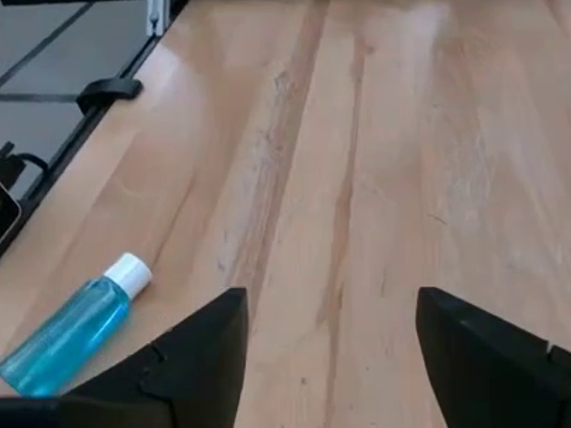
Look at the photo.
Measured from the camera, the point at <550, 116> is 0.355 m away.
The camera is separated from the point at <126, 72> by 0.472 m.
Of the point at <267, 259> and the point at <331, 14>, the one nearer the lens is the point at <267, 259>.
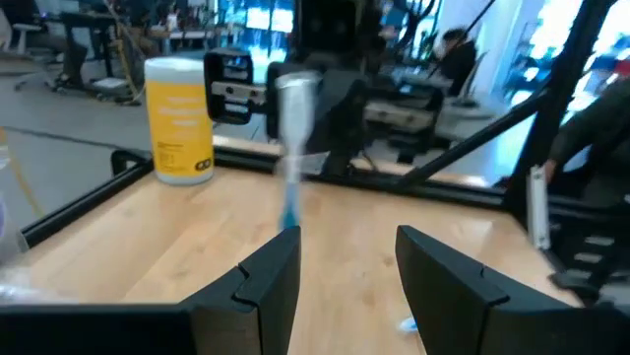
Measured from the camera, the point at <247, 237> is 0.475 m away.
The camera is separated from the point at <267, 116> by 0.243 m.
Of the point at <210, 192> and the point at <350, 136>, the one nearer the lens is the point at <350, 136>.
